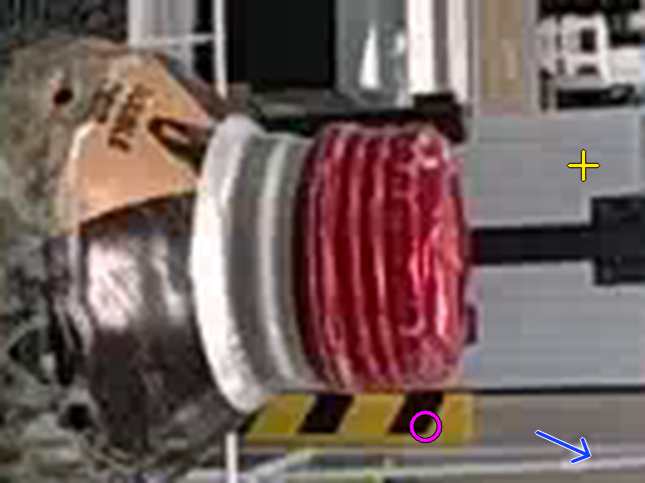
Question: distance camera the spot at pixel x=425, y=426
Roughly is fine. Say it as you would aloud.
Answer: Two hundred eight centimetres.

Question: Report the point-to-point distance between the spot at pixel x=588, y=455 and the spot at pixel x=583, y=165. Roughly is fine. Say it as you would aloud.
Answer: Fifty-five centimetres.

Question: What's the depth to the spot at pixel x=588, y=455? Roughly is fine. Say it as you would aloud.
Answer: One hundred eighty-five centimetres.

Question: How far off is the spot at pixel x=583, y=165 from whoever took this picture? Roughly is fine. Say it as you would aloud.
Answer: One hundred ninety-nine centimetres.

